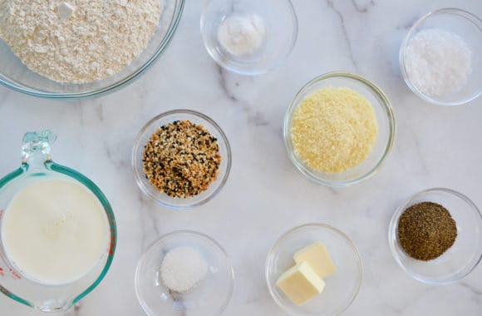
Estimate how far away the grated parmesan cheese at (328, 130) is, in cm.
63.1
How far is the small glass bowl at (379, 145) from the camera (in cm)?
65.4
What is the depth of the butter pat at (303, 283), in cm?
63.8
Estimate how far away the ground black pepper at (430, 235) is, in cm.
65.7
